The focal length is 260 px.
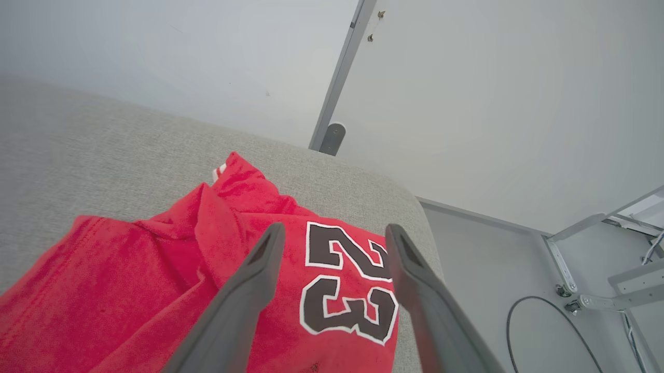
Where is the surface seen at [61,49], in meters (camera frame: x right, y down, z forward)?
(-0.435, -0.251, 0.384)

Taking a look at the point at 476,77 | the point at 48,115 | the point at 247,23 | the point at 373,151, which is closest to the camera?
the point at 48,115

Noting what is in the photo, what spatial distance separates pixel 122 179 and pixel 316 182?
0.189m

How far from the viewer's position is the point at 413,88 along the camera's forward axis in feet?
1.608

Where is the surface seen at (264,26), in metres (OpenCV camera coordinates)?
(-0.098, -0.260, 0.365)

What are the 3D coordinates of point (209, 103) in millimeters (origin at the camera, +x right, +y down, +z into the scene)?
(-223, -185, 460)

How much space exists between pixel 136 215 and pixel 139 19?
13.30 inches

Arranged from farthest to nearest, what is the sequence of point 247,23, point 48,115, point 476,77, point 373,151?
point 373,151, point 476,77, point 247,23, point 48,115

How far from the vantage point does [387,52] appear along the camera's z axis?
434 mm

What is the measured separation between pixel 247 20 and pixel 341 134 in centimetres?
25.6

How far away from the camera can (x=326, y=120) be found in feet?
1.608

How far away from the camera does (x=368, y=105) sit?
51.7 cm

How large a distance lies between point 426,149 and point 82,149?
601 millimetres

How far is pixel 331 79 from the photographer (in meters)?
0.424

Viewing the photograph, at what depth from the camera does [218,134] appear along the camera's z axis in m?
0.309

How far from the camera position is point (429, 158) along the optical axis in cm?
62.9

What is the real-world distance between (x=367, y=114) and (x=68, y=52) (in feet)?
1.715

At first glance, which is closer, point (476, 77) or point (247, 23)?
point (247, 23)

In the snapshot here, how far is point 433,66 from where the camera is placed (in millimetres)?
455

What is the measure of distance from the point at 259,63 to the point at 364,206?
0.293 meters

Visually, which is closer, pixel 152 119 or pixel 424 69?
pixel 152 119

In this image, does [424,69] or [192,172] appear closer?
[192,172]

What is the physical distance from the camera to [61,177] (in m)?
0.207
